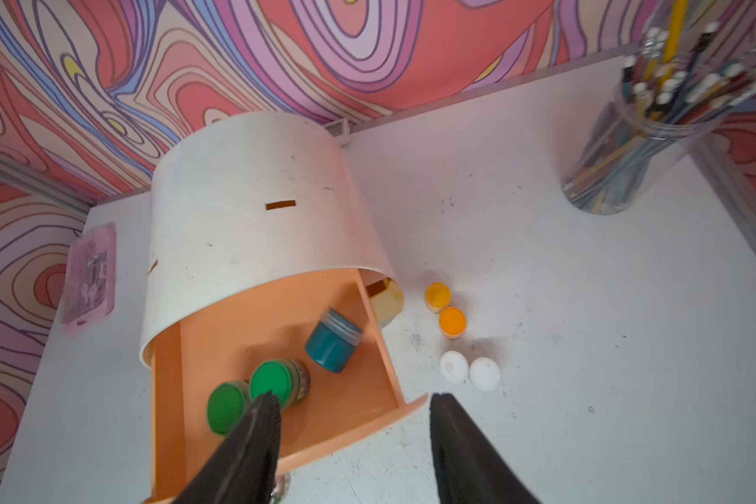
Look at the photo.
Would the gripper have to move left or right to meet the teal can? Left
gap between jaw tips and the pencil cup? 35.7 centimetres
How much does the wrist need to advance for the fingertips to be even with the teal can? 11.0 centimetres
